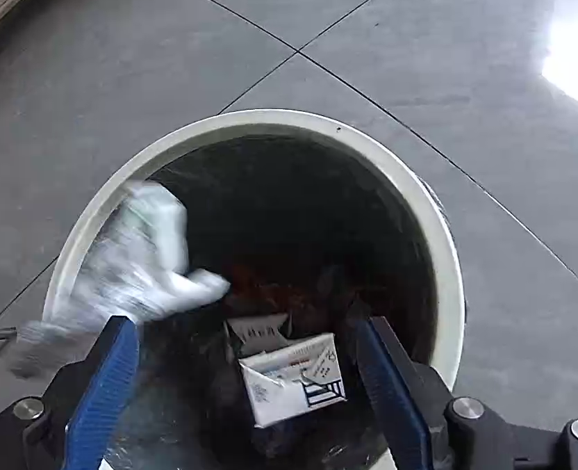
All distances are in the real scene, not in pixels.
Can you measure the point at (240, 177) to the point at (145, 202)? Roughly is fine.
Somewhere around 7 cm.

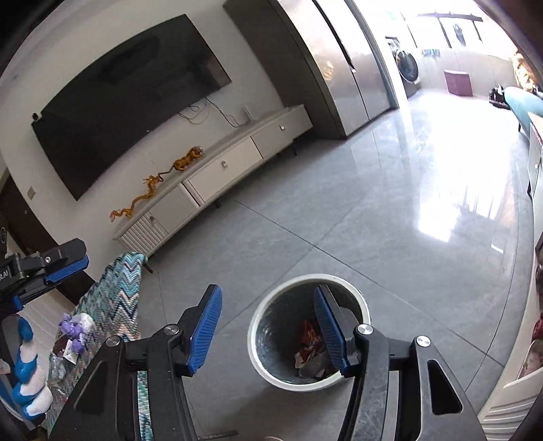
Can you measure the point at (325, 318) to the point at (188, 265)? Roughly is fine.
Somewhere around 126 cm.

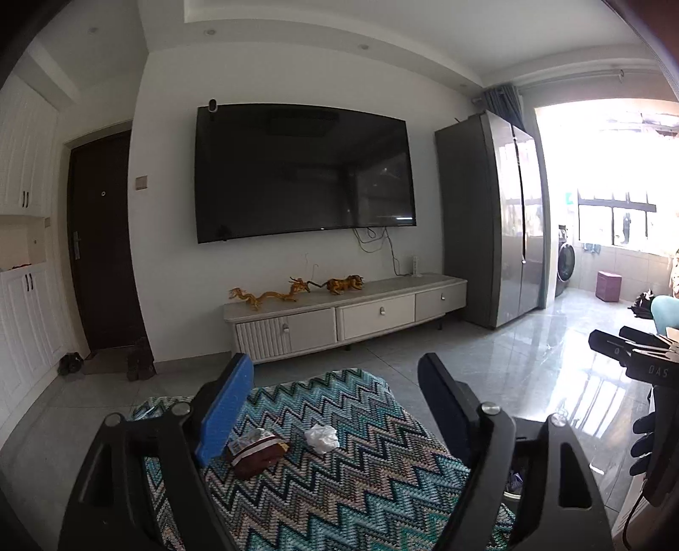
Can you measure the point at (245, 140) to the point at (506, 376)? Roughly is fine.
Somewhere around 208 cm.

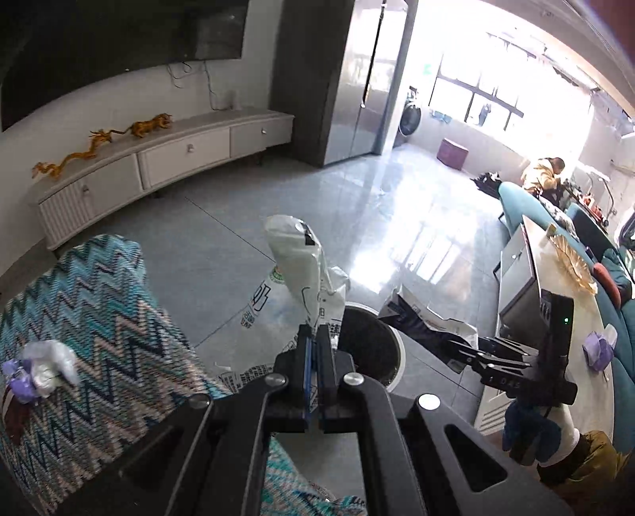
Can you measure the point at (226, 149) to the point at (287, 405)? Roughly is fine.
Somewhere around 159 cm.

